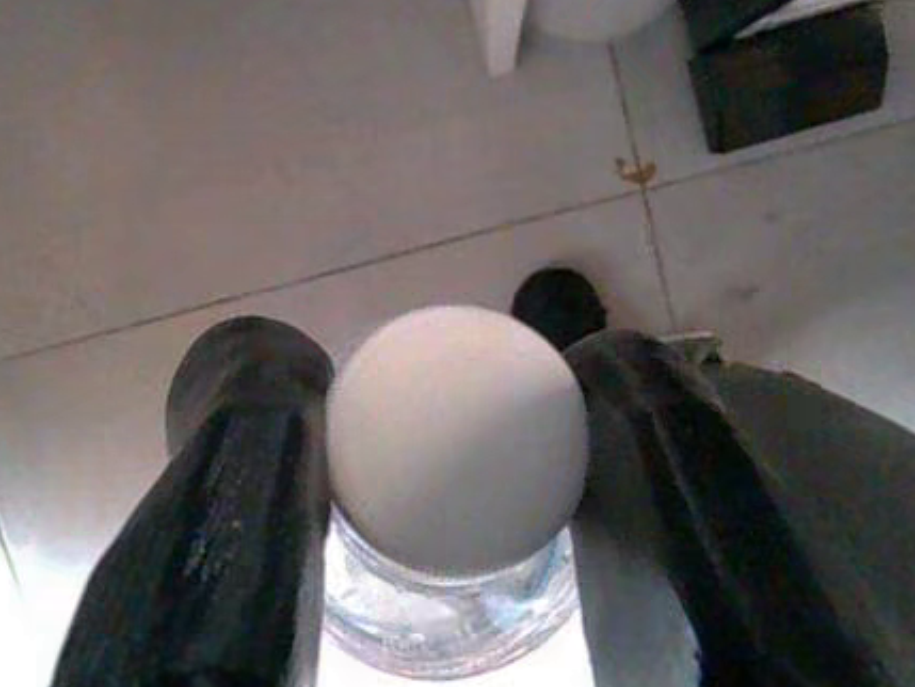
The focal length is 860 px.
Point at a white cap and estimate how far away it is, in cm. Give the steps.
Position in the image: (455, 442)
Edges: (458, 308), (458, 574)
Apparent size = 574 − 308 = 266 px
Actual size ≈ 2.7 cm
Distance = focal length × actual size / apparent size = 860 × 2.7 / 266 = 8.7 cm
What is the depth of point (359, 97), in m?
0.623
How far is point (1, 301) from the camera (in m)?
0.689
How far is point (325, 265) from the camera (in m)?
0.646
